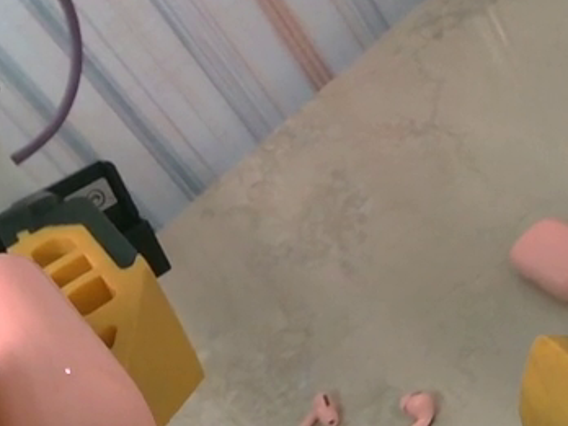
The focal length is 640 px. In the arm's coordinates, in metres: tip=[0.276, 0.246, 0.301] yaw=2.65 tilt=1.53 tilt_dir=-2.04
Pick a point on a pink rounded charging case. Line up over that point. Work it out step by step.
Pink rounded charging case: at (64, 412)
Spot straight below the gripper: below the image
Error right in the image ≈ -0.024 m
Error up in the image ≈ -0.006 m (measured in the arm's xy plane; from this camera angle, the point appears above the landing spot)
Image right, in the arm's axes = (cos(yaw), sin(yaw)) = (cos(2.65), sin(2.65)) = (-0.882, 0.472)
Image up, in the arm's axes = (-sin(yaw), cos(yaw)) = (-0.472, -0.882)
Move = error right · image right + error up · image up = -0.024 · (-0.882, 0.472) + (-0.006) · (-0.472, -0.882) = (0.024, -0.006) m
Target = tip + move = (0.276, 0.246) + (0.024, -0.006) = (0.300, 0.240) m
Distance to move = √(0.024² + (-0.006)²) = 0.025 m
Lined up before moving (within 0.02 m)? 0.025 ≥ 0.02, so no
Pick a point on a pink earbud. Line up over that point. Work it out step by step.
Pink earbud: at (417, 403)
Spot straight below the gripper: below the image
Error right in the image ≈ -0.051 m
Error up in the image ≈ 0.195 m
Image right, in the arm's axes = (cos(yaw), sin(yaw)) = (cos(2.65), sin(2.65)) = (-0.882, 0.472)
Image up, in the arm's axes = (-sin(yaw), cos(yaw)) = (-0.472, -0.882)
Move = error right · image right + error up · image up = -0.051 · (-0.882, 0.472) + 0.195 · (-0.472, -0.882) = (-0.047, -0.196) m
Target = tip + move = (0.276, 0.246) + (-0.047, -0.196) = (0.229, 0.050) m
Distance to move = √((-0.047)² + (-0.196)²) = 0.202 m
Lined up before moving (within 0.02 m)? 0.202 ≥ 0.02, so no
